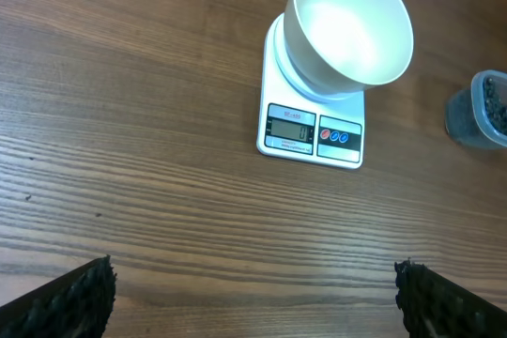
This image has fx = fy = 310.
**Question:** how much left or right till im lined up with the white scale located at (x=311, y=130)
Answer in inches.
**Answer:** 2.5 to the right

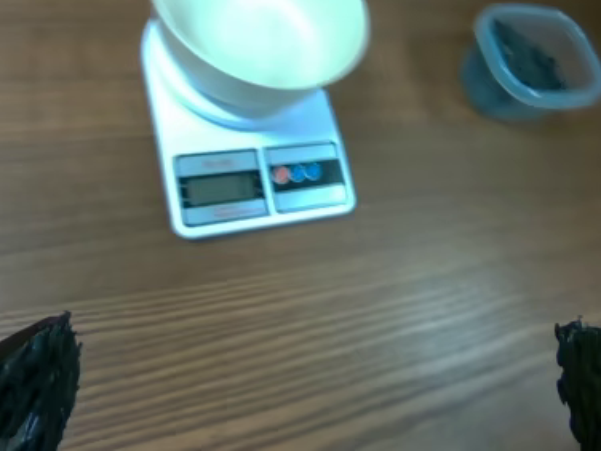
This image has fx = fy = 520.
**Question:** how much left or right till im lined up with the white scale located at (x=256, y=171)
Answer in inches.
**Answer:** 2.3 to the left

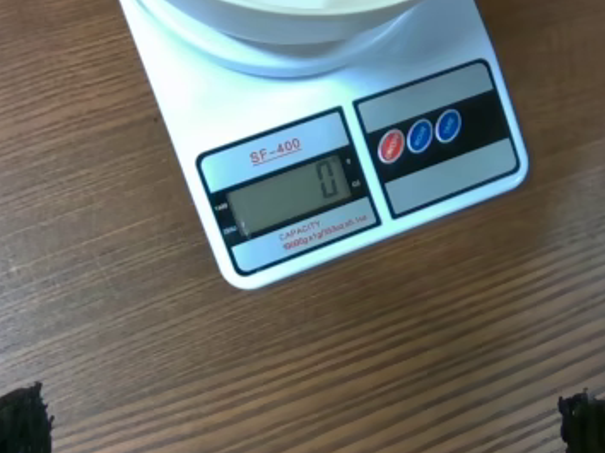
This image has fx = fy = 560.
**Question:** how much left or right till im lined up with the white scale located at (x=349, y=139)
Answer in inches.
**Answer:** 0.5 to the right

